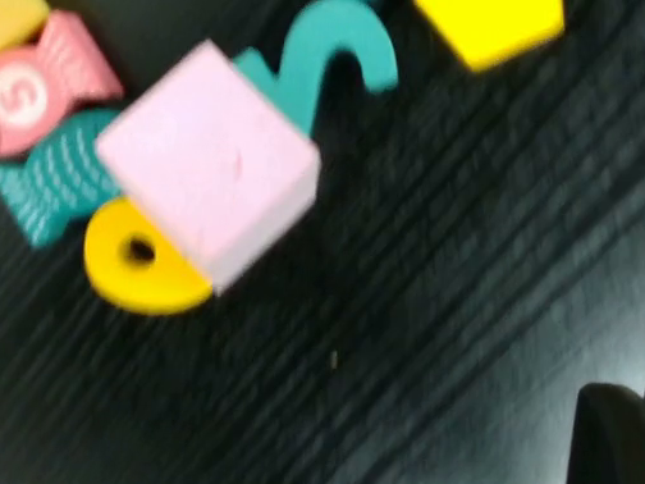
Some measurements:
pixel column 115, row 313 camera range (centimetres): 18.5
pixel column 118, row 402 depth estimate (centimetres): 18.7
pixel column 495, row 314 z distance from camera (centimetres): 18.1
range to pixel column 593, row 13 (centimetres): 17.2
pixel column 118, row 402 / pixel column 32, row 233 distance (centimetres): 4.5
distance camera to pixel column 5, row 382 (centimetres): 18.8
